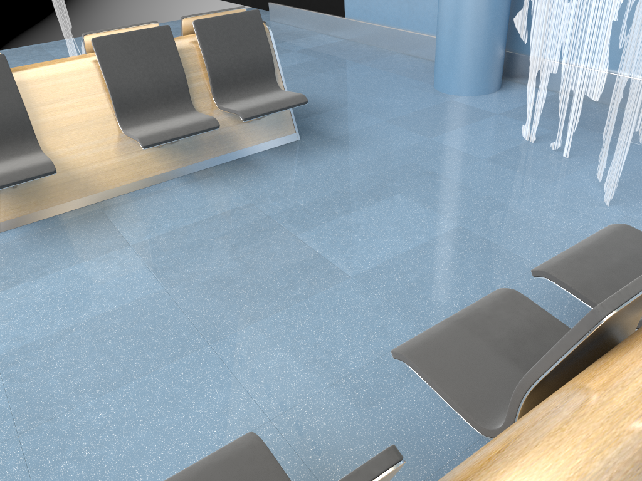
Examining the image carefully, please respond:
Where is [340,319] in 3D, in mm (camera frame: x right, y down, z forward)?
(84, 337, 2379)

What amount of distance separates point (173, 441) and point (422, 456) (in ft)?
2.73

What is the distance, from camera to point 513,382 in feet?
5.01

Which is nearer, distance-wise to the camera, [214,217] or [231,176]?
[214,217]

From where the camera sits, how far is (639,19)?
2.69 m

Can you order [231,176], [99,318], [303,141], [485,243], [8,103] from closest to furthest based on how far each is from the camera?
1. [99,318]
2. [485,243]
3. [8,103]
4. [231,176]
5. [303,141]

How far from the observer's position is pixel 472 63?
4615mm

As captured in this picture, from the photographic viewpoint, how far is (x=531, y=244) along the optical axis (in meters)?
2.78

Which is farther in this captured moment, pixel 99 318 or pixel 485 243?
pixel 485 243

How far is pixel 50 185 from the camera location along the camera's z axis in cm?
330

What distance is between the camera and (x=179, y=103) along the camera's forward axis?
3.61 metres

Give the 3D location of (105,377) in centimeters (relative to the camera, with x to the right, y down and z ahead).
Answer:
(-84, 53, 216)

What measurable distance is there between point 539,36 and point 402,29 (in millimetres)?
2704

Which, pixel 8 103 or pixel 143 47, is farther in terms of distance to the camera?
pixel 143 47

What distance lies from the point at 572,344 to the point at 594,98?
2.72 metres

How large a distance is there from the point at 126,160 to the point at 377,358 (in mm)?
2197

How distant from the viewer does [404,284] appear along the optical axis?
2561 mm

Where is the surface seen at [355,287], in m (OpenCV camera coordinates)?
(0.16, 0.22, 2.57)

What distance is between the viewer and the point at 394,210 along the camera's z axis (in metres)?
3.16

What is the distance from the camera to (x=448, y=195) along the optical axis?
3.27 metres

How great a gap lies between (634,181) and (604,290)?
5.90ft

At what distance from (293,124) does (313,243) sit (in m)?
1.49

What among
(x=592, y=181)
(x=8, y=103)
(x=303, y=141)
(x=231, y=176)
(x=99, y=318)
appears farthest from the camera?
(x=303, y=141)
